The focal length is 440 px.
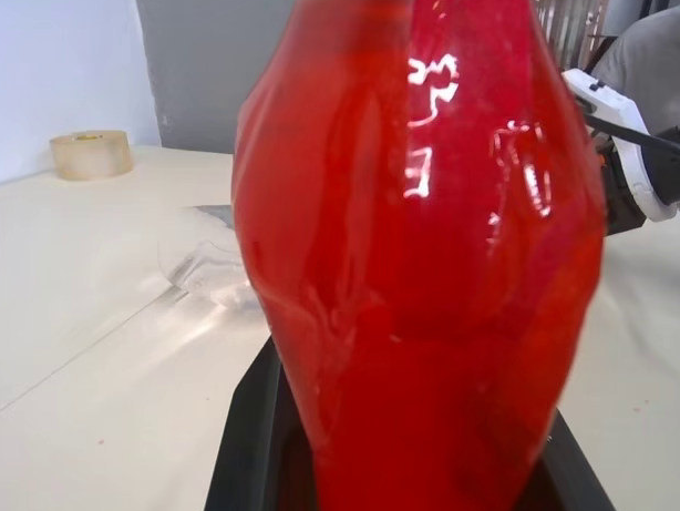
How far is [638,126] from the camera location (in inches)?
9.93

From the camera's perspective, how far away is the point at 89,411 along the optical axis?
20.6 centimetres

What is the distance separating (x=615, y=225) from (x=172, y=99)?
26.90 inches

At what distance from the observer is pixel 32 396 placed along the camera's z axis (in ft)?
0.705

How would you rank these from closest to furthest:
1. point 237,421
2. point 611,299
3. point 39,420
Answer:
point 237,421 → point 39,420 → point 611,299

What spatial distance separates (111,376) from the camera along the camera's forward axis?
22.8 cm

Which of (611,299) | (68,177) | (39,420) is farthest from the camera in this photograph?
(68,177)

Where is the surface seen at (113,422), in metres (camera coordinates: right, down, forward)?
(-0.106, 0.079, 0.200)

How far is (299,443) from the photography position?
62mm

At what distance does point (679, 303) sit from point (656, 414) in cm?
10.9

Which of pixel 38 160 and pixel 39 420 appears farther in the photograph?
pixel 38 160

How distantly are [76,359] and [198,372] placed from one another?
0.238 feet

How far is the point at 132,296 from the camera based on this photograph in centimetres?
29.4

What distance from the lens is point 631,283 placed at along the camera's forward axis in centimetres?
29.5

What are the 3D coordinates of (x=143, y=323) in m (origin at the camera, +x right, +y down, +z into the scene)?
(-0.123, 0.042, 0.269)

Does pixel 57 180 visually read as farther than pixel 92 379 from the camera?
Yes

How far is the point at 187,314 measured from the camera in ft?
0.908

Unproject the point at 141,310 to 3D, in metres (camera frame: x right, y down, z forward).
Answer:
(-0.129, 0.036, 0.280)

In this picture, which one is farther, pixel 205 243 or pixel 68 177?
pixel 68 177

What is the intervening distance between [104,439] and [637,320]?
301 mm

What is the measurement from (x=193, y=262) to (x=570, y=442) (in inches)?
10.60

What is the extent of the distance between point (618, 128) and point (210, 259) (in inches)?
10.30

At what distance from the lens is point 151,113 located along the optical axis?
0.740m
